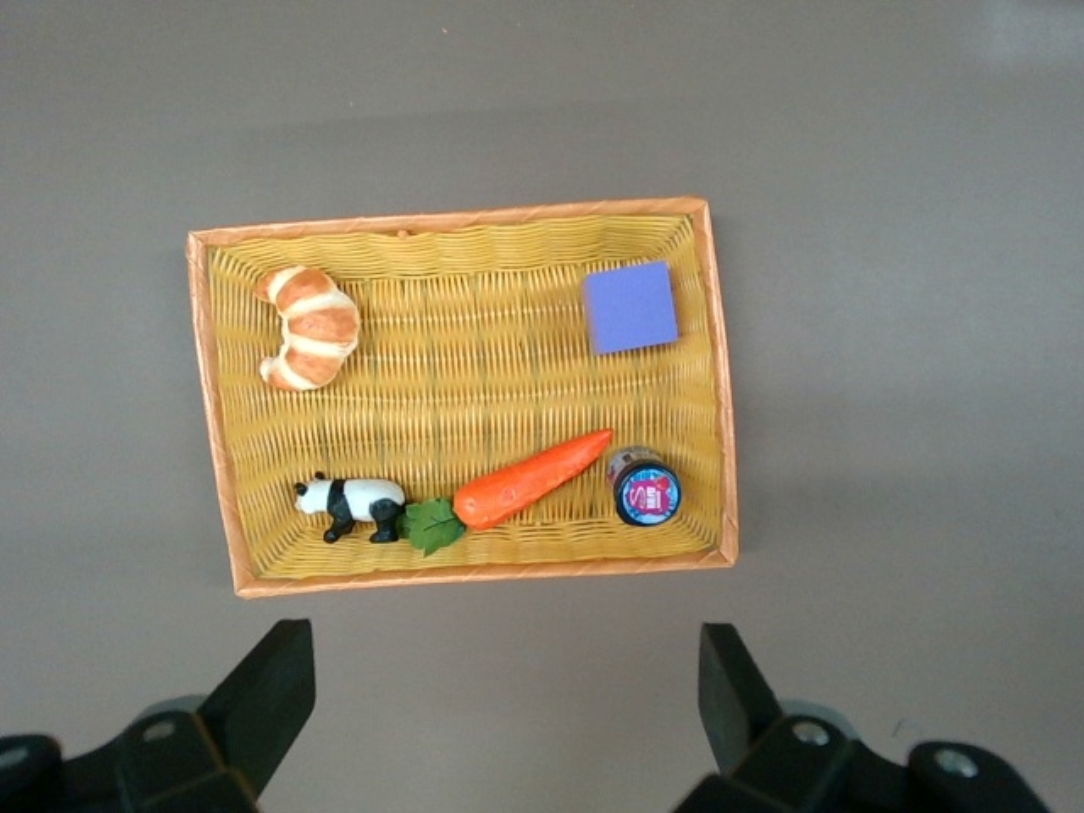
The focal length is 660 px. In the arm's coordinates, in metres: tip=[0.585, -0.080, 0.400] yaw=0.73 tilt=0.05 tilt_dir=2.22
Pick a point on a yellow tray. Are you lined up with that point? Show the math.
Yellow tray: at (476, 390)
Where the gripper would land: (534, 473)
Error right in the image ≈ -0.047 m
Error up in the image ≈ 0.068 m
Image right, in the arm's axes = (cos(yaw), sin(yaw)) = (cos(0.73), sin(0.73)) = (0.745, 0.667)
Image up, in the arm's axes = (-sin(yaw), cos(yaw)) = (-0.667, 0.745)
Move = error right * image right + error up * image up = -0.047 * (0.745, 0.667) + 0.068 * (-0.667, 0.745) = (-0.080, 0.019) m
Goal = tip + move = (0.585, -0.080) + (-0.080, 0.019) = (0.505, -0.061) m
Distance to move = sqrt((-0.080)^2 + 0.019^2) = 0.082 m
Lined up (within 0.02 m)? 0.082 >= 0.02, so no
